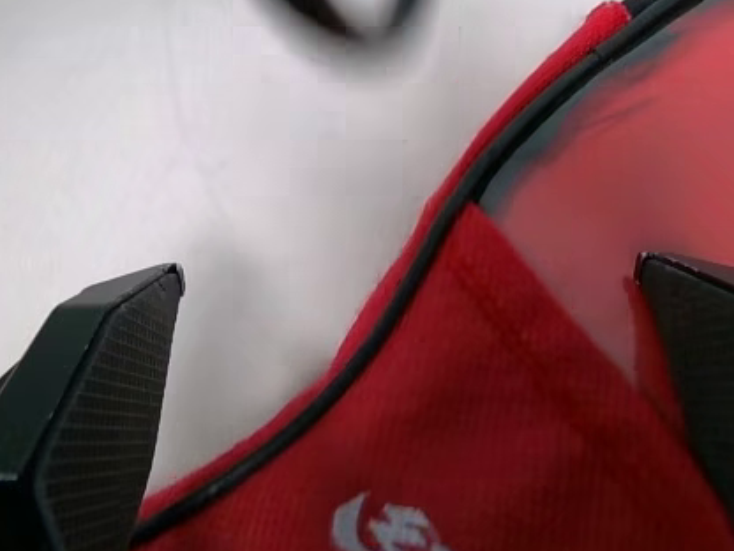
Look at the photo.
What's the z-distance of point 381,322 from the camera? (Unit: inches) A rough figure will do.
Point 381,322 appears at a camera distance of 4in.

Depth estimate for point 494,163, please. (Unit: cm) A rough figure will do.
In this image, the depth of point 494,163 is roughly 10cm.

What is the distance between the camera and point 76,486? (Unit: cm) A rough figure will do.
Along the camera's viewing axis, point 76,486 is 7cm out.

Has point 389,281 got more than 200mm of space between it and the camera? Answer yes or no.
no

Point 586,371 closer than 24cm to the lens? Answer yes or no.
yes

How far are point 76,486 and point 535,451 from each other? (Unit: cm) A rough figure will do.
Straight-line distance, point 76,486 to point 535,451: 6cm.

